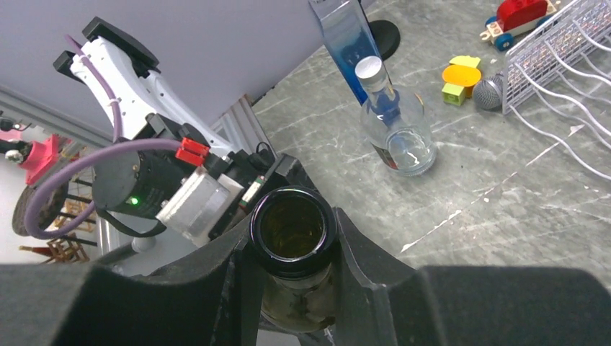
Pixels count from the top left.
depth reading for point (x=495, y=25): 54.3 cm
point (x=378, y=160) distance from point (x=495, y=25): 31.0 cm
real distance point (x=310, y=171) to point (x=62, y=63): 43.0 cm
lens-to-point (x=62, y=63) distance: 42.2 cm
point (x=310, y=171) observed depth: 64.2 cm
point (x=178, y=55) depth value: 67.1 cm
